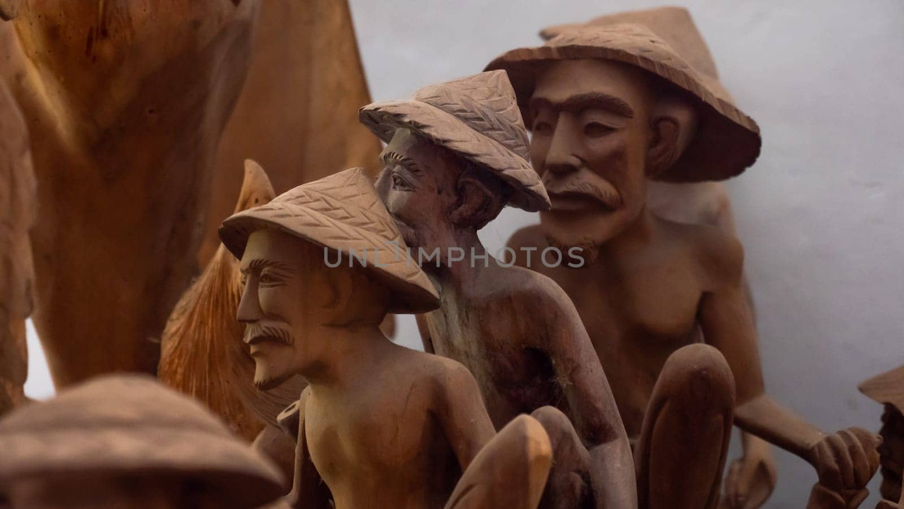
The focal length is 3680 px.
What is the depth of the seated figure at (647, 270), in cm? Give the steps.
Opposite edges: (659, 6), (722, 508)
Physical span ≈ 33.6 cm
Apparent span = √((722 - 659)² + (508 - 6)²) = 506 px
Depth = focal length × physical span / apparent span = 3680 × 33.6 / 506 = 244.4 cm
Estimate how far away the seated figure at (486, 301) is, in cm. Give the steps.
Opposite edges: (425, 87), (565, 508)
Physical span ≈ 26.6 cm
Apparent span = √((565 - 425)² + (508 - 87)²) = 444 px
Depth = focal length × physical span / apparent span = 3680 × 26.6 / 444 = 220.5 cm
